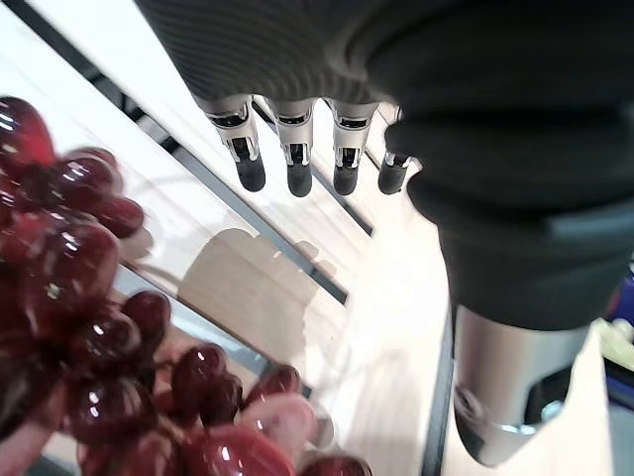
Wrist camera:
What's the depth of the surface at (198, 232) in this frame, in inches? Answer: Its depth is about 6.9 inches.
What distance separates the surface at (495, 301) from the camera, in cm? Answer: Somewhere near 6.0 centimeters.
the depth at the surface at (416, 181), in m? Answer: Approximately 0.065 meters.
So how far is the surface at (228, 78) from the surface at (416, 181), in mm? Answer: Estimated: 53 millimeters.
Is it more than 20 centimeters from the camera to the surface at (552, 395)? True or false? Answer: False.
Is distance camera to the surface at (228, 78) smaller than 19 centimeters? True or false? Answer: True.
